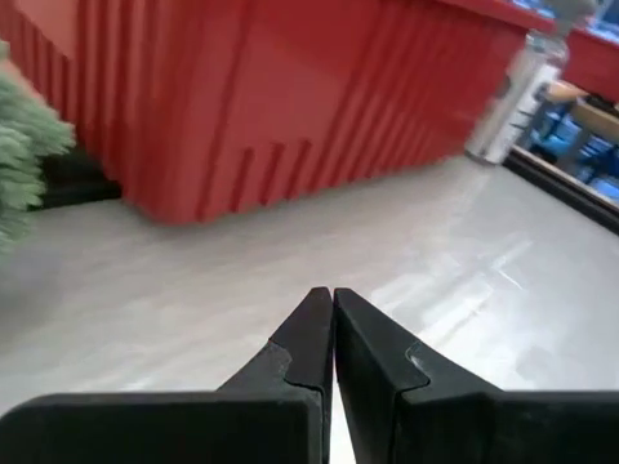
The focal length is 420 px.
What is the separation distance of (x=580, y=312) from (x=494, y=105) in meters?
0.362

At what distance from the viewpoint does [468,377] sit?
0.204 feet

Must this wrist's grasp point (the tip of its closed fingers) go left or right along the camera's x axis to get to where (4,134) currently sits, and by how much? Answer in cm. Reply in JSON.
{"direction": "left", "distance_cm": 13.7}

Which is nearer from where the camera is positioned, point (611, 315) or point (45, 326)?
point (45, 326)

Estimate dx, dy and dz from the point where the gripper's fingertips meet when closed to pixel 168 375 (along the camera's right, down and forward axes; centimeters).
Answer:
(-8.7, 6.3, 12.6)

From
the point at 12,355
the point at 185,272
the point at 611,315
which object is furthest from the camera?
the point at 611,315

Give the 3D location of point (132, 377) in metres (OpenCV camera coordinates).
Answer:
(-0.099, 0.081, 0.228)

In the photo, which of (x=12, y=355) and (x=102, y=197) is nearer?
(x=12, y=355)

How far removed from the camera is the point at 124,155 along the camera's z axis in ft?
0.946

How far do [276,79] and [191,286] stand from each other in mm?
154

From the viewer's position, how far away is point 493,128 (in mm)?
684

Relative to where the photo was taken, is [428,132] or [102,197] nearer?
[102,197]

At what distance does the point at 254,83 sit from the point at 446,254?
28.9 centimetres

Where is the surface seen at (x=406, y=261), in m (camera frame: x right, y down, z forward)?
(0.095, 0.029, 0.415)

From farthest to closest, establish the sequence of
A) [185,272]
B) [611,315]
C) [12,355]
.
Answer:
[611,315] > [185,272] > [12,355]

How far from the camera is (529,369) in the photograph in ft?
1.132

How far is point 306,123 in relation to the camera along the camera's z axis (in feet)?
1.054

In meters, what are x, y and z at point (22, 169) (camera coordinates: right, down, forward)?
(-0.134, -0.029, 0.188)

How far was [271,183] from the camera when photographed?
33.8cm

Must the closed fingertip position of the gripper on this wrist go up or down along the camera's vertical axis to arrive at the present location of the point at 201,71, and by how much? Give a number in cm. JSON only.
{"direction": "up", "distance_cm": 10.8}

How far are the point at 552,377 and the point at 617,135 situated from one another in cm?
181.5

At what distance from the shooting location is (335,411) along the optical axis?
0.257 m

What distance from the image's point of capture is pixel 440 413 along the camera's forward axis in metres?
0.045

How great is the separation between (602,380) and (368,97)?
31.6 cm

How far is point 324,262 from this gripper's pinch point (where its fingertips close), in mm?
260

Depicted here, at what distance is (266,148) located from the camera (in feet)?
1.003

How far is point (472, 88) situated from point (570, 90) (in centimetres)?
166.8
